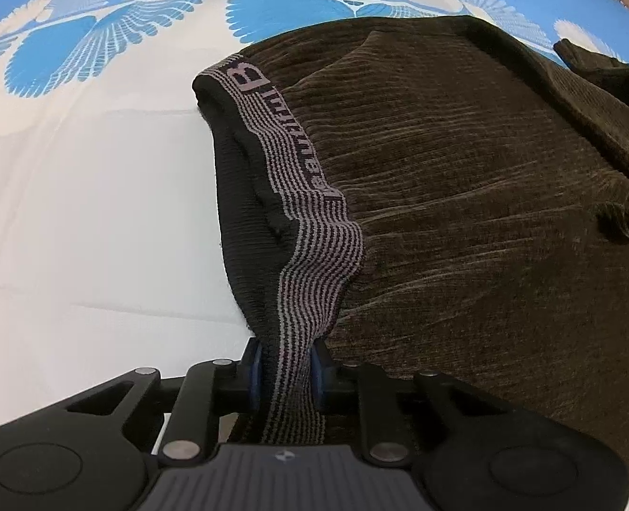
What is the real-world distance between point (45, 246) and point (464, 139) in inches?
11.97

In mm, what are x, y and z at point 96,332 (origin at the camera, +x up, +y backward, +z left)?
(-46, -178, 130)

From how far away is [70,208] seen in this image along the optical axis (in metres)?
0.20

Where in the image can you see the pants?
(464, 212)

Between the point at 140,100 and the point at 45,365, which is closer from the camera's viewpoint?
the point at 45,365

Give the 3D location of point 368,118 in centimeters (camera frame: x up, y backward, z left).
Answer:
(9.0, -21.8, -3.7)

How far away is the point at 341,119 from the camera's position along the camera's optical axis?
0.21 m

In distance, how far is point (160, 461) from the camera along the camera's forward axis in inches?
2.11

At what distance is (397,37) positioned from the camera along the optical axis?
0.26m

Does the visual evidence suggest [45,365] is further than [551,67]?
No

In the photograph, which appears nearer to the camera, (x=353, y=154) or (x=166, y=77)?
(x=353, y=154)

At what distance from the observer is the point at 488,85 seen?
255 millimetres

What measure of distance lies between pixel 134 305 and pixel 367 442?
0.17 meters

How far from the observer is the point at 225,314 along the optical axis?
19.0cm

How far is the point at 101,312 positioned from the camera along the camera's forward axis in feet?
0.60

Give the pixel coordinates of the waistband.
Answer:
[298,212]

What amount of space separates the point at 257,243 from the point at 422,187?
10.3 centimetres

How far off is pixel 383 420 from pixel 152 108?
266mm

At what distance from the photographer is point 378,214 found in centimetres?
19.1
